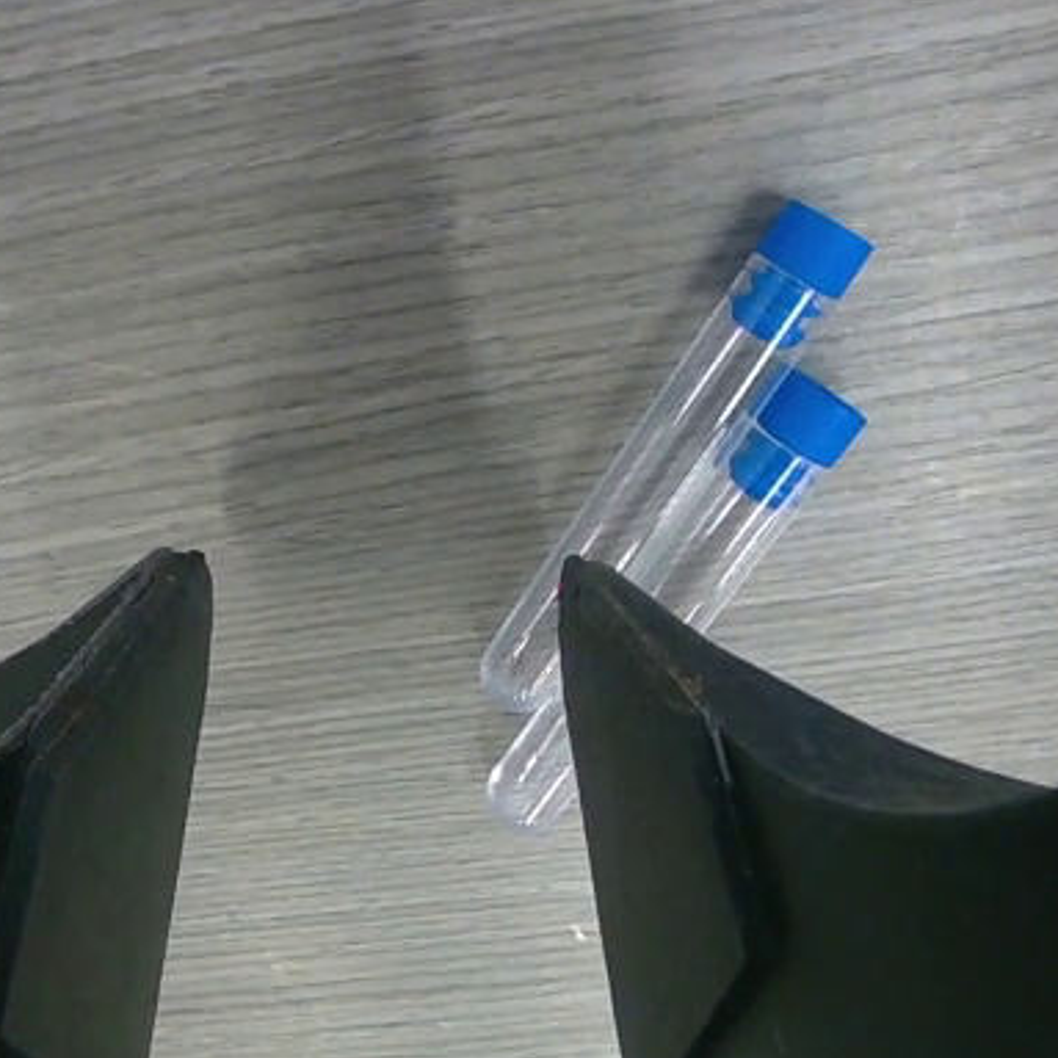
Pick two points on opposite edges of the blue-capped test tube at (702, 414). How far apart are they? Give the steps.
Physical size ≈ 8.8 cm
Edge pixels: (505, 706), (833, 221)
Apparent size = √((833 - 505)² + (706 - 221)²) = 585 px
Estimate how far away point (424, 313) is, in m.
0.153
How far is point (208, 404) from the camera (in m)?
0.160
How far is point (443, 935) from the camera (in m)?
0.192
